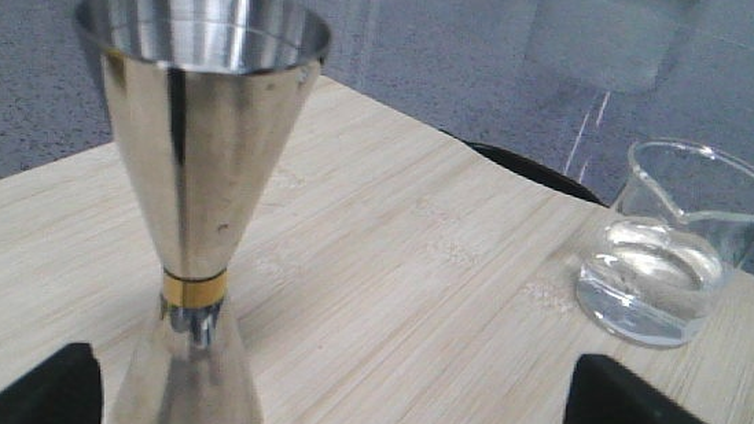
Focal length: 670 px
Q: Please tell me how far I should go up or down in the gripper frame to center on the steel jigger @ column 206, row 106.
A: 4.8 centimetres up.
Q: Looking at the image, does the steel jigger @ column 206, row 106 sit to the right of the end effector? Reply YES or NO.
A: NO.
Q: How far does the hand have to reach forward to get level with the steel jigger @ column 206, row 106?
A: 1.3 centimetres.
